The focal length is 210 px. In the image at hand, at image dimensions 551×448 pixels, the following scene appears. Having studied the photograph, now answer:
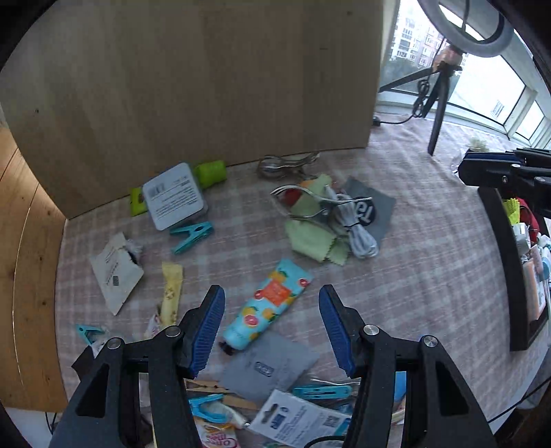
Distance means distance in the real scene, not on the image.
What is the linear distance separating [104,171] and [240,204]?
21.0cm

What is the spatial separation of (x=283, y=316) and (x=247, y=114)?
0.747ft

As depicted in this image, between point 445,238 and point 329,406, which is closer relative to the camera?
point 329,406

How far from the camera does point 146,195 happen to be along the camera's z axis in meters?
0.216

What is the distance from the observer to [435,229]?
0.230 m

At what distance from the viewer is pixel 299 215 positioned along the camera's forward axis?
225mm

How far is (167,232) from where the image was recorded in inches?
9.43

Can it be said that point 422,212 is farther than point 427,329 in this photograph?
Yes

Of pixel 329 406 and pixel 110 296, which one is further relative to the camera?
pixel 110 296

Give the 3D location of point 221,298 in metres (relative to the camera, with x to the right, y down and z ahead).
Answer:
(-0.027, 0.034, 0.107)

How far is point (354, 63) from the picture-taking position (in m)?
0.179

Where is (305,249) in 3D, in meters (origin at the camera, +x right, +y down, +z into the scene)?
(0.034, 0.016, 0.214)

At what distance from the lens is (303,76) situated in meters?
0.191

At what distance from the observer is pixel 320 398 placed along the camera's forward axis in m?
0.146

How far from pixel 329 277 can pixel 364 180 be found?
14.5 centimetres

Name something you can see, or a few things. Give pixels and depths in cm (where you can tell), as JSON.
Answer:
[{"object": "white-labelled box", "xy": [174, 196], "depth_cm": 22.0}, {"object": "tall cardboard panel", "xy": [207, 79], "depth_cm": 17.6}, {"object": "checked desk", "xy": [413, 248], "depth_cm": 22.0}, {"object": "black round logo", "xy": [370, 210], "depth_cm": 23.5}, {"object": "floral tube", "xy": [267, 303], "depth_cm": 19.2}, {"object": "dark tray", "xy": [513, 272]}]

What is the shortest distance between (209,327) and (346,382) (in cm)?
16.9

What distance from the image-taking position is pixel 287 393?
147 millimetres
